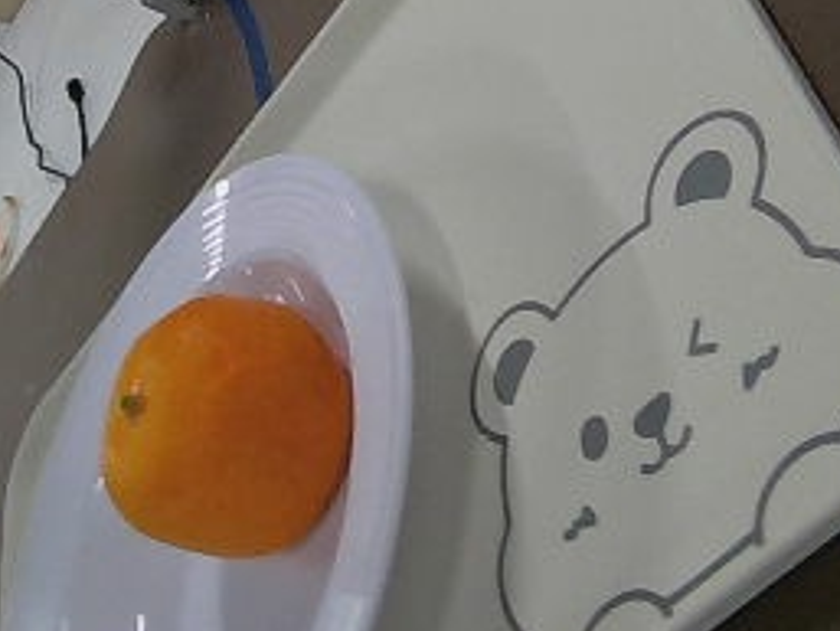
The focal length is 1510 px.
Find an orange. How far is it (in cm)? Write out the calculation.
Position in the image: (230, 403)
Opposite edges: (211, 554), (248, 298)
Size in pixels = √((248 - 211)² + (554 - 298)²) = 259 px
Physical size ≈ 7.2 cm
Distance = focal length · physical size / size in pixels = 1510 · 7.2 / 259 = 42.0 cm
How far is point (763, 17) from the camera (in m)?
0.34
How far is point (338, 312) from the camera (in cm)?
43.2
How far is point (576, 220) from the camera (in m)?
0.38
